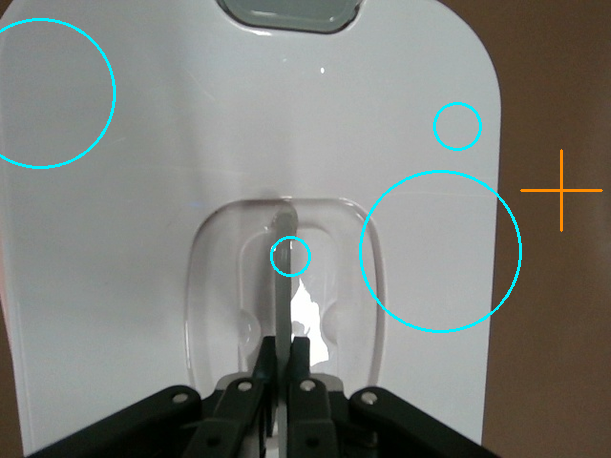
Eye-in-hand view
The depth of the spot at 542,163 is 41.0 centimetres.
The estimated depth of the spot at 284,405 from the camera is 13.5 centimetres.
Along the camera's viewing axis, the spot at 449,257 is 21.3 centimetres out.
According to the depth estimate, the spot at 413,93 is 19.0 centimetres from the camera.
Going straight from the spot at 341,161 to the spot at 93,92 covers 11.7 centimetres.
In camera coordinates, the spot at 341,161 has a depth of 18.9 centimetres.
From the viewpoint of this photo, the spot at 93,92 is 16.0 centimetres away.
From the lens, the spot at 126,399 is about 17.8 centimetres away.
